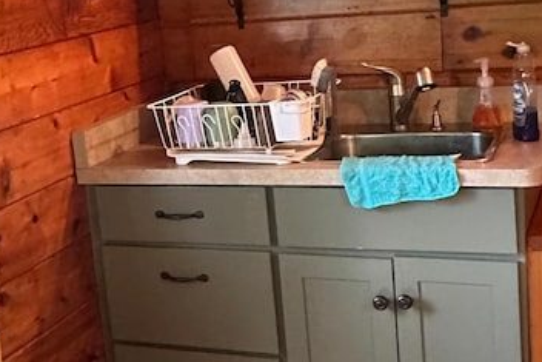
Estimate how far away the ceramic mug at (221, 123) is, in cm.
270.1
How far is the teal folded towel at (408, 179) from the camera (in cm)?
237.9
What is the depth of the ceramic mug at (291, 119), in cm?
264.5
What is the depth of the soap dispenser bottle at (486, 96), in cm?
275.8
